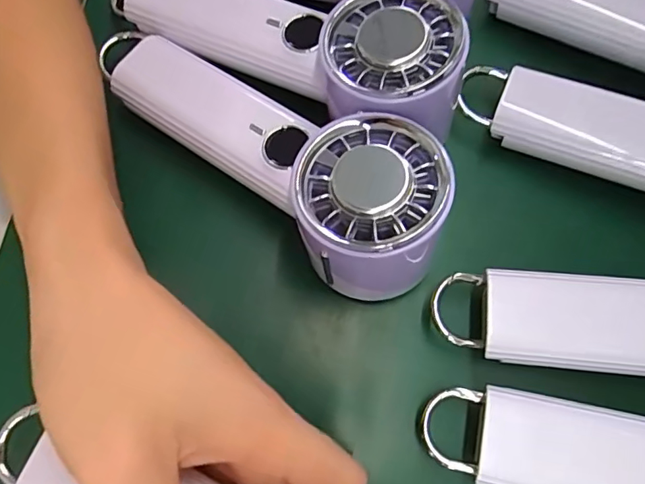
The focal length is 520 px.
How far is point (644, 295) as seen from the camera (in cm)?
22.4

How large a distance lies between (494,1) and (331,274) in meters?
0.187

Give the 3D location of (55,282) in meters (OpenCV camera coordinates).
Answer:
(-0.089, 0.013, 0.173)

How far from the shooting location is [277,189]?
0.748 feet

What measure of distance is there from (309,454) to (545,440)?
0.101 metres

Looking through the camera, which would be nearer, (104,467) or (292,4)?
(104,467)

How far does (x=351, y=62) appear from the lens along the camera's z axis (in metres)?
0.227

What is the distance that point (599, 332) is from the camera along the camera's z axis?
219 mm

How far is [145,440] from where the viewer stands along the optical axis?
150mm

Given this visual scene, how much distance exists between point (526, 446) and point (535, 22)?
0.695ft

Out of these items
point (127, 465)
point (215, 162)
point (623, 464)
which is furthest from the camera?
point (215, 162)

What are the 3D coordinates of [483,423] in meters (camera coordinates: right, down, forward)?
(0.067, 0.076, 0.219)

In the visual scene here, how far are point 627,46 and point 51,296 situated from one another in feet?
0.924

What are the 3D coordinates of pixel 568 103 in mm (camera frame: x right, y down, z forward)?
(125, -70, 265)

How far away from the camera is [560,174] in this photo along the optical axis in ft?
0.876

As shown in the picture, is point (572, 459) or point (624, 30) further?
point (624, 30)

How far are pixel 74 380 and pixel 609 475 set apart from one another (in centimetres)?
19.8

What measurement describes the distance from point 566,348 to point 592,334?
0.012m

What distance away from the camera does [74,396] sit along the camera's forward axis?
0.158m

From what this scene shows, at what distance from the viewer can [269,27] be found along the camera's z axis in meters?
0.252

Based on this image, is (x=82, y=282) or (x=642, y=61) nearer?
(x=82, y=282)

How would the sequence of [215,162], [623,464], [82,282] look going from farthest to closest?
1. [215,162]
2. [623,464]
3. [82,282]

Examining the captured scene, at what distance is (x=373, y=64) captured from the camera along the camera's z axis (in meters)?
0.224
